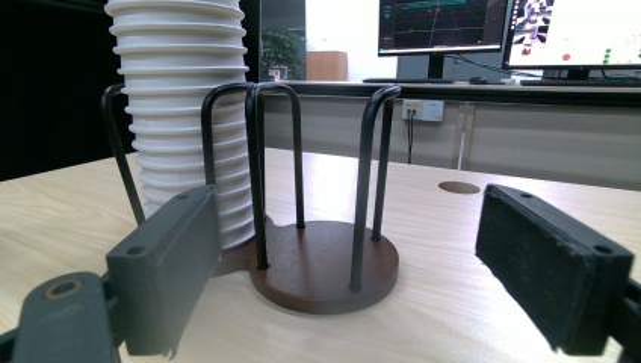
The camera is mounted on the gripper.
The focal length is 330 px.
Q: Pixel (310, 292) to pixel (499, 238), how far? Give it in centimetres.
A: Approx. 13.0cm
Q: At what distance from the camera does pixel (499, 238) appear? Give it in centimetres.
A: Approx. 9.0cm
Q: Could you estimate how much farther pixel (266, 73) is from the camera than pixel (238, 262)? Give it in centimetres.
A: Approx. 172.0cm
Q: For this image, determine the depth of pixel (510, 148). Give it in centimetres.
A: Approx. 128.0cm
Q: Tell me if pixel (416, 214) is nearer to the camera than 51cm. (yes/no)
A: Yes
